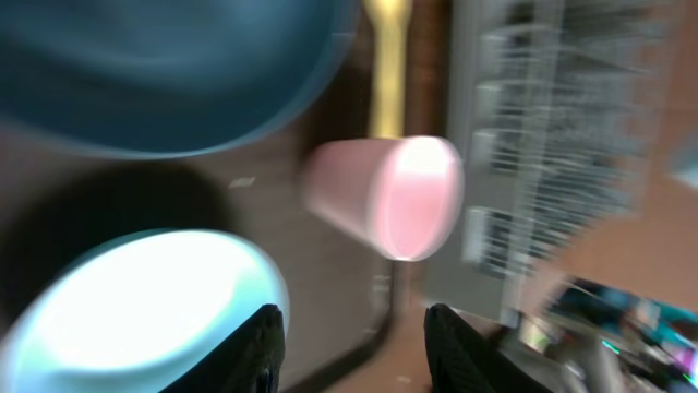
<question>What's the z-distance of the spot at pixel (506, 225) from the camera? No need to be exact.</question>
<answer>Approximately 31 cm.</answer>
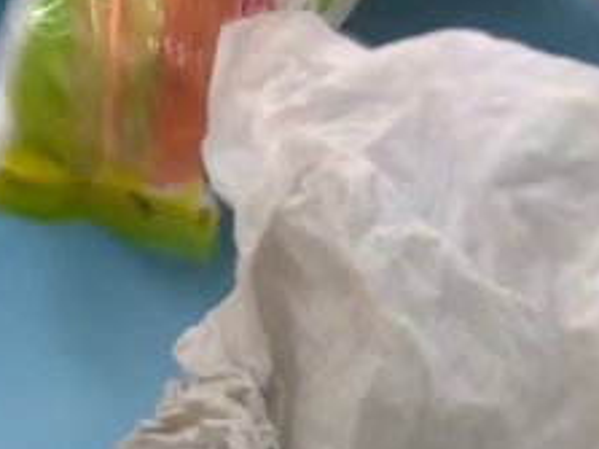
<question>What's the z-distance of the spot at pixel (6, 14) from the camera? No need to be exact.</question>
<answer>Approximately 16 cm.</answer>
